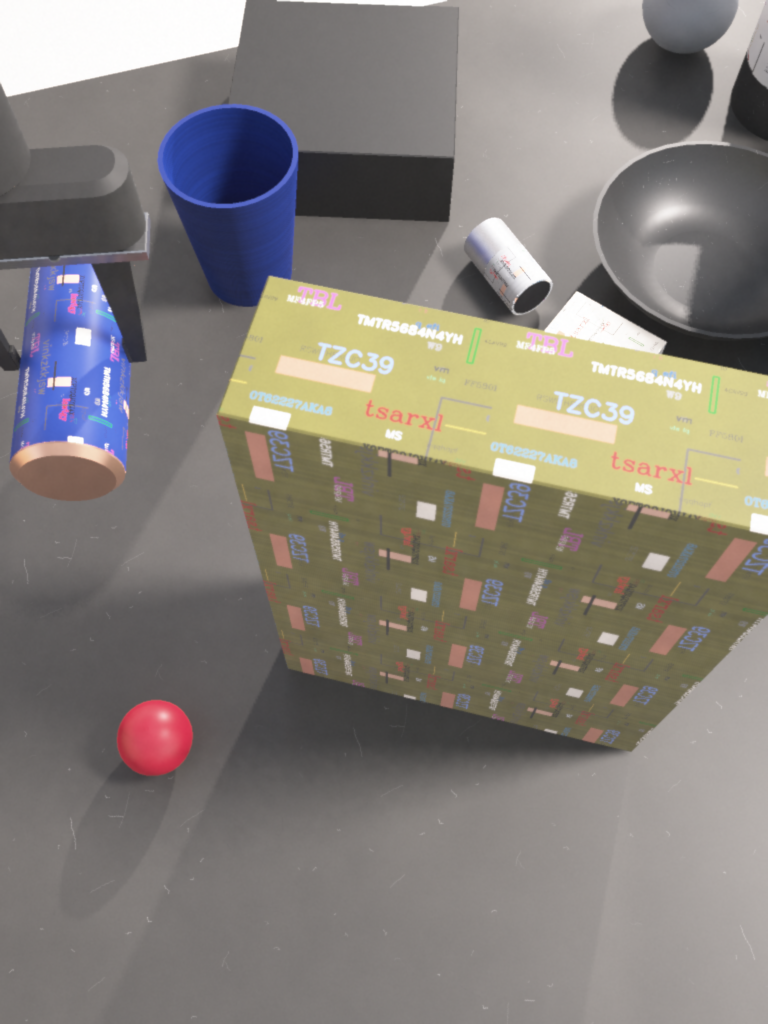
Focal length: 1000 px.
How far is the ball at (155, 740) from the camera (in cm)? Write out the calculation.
Actual size ≈ 3.8 cm
Edges: (155, 701), (155, 775)
Size in the image = 775 − 701 = 74 px
Depth = focal length × actual size ÷ size in the image = 1000 × 3.8 ÷ 74 = 51.4 cm
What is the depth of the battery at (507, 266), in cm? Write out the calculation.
Actual size ≈ 6.7 cm
Edges: (477, 227), (538, 305)
Size in the image = √((538 − 477)² + (305 − 227)²) = 99 px
Depth = focal length × actual size ÷ size in the image = 1000 × 6.7 ÷ 99 = 67.7 cm
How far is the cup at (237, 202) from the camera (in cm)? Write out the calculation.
Actual size ≈ 7.7 cm
Edges: (184, 226), (296, 177)
Size in the image = √((296 − 184)² + (226 − 177)²) = 122 px
Depth = focal length × actual size ÷ size in the image = 1000 × 7.7 ÷ 122 = 63.1 cm
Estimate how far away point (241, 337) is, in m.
0.68
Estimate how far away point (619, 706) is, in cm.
49.3
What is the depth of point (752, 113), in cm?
75.5
